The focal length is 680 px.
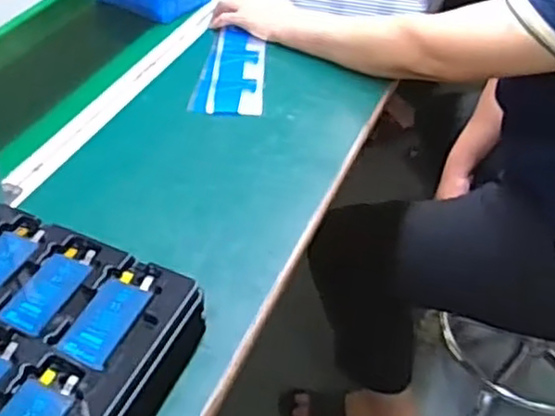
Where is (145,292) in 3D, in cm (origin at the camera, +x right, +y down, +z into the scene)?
(-11.1, 6.8, 57.3)

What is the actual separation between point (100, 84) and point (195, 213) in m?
0.303

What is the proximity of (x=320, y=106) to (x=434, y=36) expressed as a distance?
155 mm

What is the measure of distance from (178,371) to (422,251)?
1.999ft

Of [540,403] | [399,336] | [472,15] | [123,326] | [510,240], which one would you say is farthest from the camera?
[540,403]

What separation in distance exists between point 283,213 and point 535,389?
0.835 m

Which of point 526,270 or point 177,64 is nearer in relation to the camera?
point 177,64

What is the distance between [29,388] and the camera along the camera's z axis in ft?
1.675

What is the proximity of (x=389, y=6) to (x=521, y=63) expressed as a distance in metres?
0.251

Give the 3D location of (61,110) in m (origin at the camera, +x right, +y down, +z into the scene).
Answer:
(-0.282, -0.125, 0.854)

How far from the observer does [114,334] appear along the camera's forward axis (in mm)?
544

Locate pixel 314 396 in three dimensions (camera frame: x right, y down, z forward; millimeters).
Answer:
(56, 329, 1336)

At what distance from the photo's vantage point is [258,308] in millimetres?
629

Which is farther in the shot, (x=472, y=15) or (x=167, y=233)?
(x=472, y=15)

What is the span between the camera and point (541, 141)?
951 mm

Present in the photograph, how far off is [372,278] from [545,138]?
13.78 inches

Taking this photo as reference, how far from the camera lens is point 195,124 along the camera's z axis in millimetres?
827

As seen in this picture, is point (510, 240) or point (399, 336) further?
point (399, 336)

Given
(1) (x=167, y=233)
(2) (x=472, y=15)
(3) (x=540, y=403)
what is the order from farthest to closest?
(3) (x=540, y=403) > (2) (x=472, y=15) > (1) (x=167, y=233)

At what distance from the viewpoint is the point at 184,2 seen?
1020 mm

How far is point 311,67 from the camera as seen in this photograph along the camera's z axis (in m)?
0.941

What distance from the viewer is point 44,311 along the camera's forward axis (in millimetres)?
559

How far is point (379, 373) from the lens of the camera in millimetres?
1235
